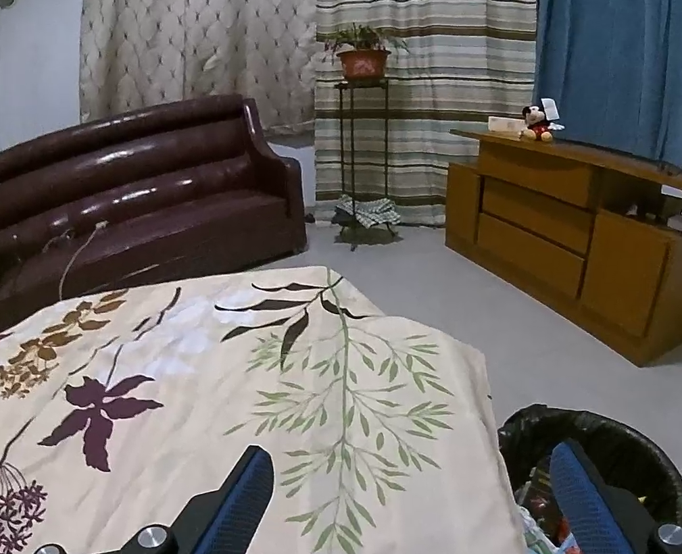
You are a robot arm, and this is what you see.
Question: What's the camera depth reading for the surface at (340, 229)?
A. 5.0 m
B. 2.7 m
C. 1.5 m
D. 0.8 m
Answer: B. 2.7 m

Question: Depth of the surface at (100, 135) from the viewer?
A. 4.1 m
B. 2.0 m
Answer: B. 2.0 m

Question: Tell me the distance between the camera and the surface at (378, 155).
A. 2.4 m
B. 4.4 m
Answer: A. 2.4 m

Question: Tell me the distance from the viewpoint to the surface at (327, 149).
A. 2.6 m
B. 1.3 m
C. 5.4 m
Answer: A. 2.6 m

